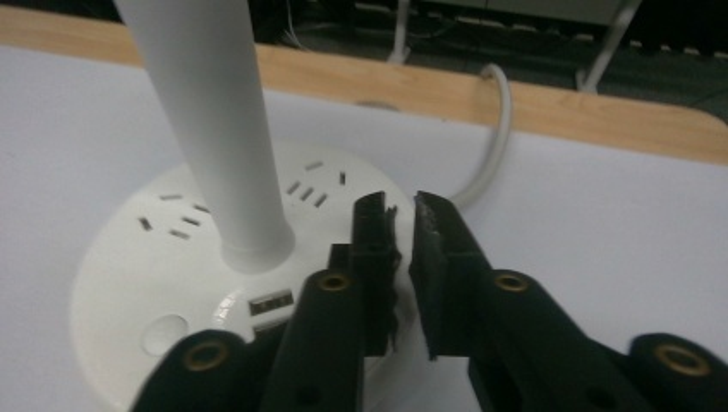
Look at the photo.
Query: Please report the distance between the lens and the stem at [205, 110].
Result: Roughly 7.8 centimetres from the viewpoint.
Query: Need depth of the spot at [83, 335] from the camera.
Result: I'd estimate 10.5 centimetres.
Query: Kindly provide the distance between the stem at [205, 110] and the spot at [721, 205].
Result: Just about 24.5 centimetres.
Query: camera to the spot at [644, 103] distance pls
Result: 28.6 centimetres or so.
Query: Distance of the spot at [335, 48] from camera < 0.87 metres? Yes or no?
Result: no
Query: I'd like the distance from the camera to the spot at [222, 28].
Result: The camera is 6.9 centimetres from the spot at [222, 28].
